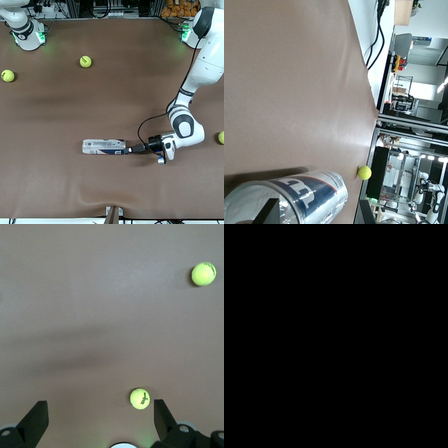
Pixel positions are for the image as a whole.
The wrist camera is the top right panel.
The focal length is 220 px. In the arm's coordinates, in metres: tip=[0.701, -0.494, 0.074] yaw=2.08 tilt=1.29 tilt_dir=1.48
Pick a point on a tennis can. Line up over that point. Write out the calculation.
Tennis can: at (285, 214)
Going straight down, the gripper lands at: (298, 211)
Offset right in the image ~ 0.011 m, after correcting for the viewing angle (in raw pixels, the point is left of the landing spot)
Offset up in the image ~ -0.034 m
Image right, in the arm's axes = (cos(yaw), sin(yaw)) = (cos(2.08), sin(2.08)) = (-0.487, 0.873)
Image up, in the arm's axes = (-sin(yaw), cos(yaw)) = (-0.873, -0.487)
Move = offset right * image right + offset up * image up = 0.011 * (-0.487, 0.873) + (-0.034) * (-0.873, -0.487) = (0.024, 0.026) m
Goal = tip + move = (0.701, -0.494) + (0.024, 0.026) = (0.725, -0.468) m
Length of the move = sqrt(0.024**2 + 0.026**2) = 0.035 m
Already lined up (within 0.02 m)? 0.035 >= 0.02, so no
